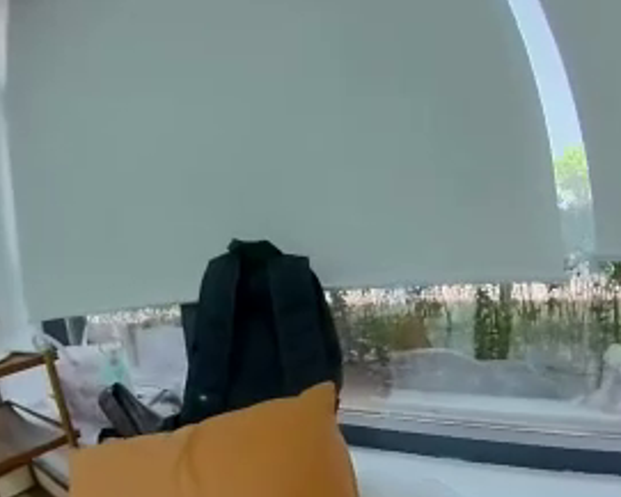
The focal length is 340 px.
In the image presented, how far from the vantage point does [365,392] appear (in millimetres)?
1072

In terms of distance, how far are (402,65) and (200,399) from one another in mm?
744

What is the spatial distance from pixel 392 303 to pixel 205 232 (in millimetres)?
612

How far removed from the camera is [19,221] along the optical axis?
1119mm

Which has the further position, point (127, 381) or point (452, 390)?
point (452, 390)

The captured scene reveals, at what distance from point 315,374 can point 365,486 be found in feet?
0.768

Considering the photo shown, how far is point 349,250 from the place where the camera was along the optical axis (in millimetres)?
708

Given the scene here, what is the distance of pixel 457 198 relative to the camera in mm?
649

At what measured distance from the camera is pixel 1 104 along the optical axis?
117.8cm

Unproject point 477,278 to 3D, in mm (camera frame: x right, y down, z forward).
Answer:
(299, 41, 638)

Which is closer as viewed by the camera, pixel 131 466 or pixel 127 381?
pixel 131 466

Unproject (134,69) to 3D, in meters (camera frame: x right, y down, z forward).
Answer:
(-0.448, -0.532, 0.897)

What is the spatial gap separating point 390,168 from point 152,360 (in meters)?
1.125

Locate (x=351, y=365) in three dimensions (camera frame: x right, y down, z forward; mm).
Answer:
(147, 372, 1124)

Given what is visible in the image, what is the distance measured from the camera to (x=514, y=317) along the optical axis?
3.298ft

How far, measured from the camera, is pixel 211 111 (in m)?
0.812

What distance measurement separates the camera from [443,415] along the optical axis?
769mm

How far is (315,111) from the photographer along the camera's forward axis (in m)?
0.732

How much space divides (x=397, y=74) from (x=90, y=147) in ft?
2.823

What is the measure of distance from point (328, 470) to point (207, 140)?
73.7 cm

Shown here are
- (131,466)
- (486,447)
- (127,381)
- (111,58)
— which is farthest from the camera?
(111,58)

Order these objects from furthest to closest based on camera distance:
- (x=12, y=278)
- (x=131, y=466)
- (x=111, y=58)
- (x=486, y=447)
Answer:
(x=12, y=278) → (x=111, y=58) → (x=486, y=447) → (x=131, y=466)

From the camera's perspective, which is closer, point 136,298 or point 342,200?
point 342,200
